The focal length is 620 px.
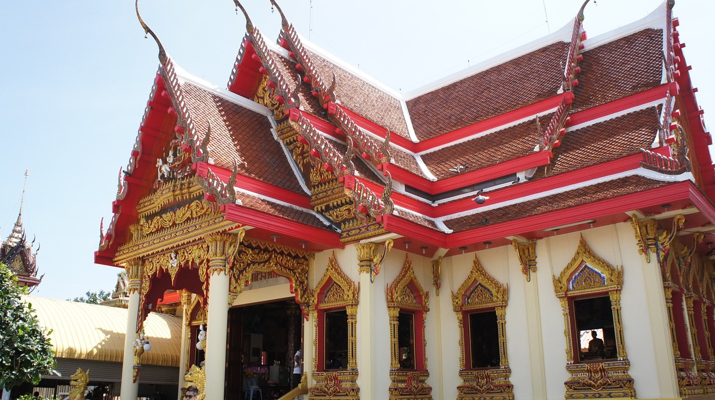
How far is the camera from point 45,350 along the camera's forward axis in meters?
7.93

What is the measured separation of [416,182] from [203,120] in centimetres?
398

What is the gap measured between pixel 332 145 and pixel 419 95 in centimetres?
550

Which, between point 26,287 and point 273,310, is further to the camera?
point 273,310

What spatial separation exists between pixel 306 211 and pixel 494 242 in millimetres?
3250

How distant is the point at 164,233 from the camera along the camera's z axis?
11.1 metres

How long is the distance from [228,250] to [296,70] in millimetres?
5175

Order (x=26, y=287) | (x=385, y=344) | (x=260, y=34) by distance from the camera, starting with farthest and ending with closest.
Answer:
(x=260, y=34) > (x=385, y=344) > (x=26, y=287)

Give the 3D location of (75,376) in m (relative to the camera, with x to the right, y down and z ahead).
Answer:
(-4.97, 3.10, 11.00)

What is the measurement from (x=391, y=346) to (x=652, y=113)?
593 cm

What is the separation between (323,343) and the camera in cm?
1051

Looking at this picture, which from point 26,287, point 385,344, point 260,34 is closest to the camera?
point 26,287

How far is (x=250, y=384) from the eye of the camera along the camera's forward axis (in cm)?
1253

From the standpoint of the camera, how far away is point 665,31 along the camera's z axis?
11869 millimetres

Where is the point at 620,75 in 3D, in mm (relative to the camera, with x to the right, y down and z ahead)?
(5060, -2399, 11958)

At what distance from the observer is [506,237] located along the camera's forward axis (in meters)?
9.86

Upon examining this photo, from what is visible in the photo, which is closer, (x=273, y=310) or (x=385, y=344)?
(x=385, y=344)

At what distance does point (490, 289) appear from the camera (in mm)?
10471

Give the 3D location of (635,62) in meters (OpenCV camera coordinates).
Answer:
(5.38, -2.66, 12.04)

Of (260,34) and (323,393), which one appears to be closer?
(323,393)

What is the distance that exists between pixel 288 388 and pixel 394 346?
3.81 m

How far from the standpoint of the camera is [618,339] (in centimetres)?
899

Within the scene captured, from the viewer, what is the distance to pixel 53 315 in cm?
1277
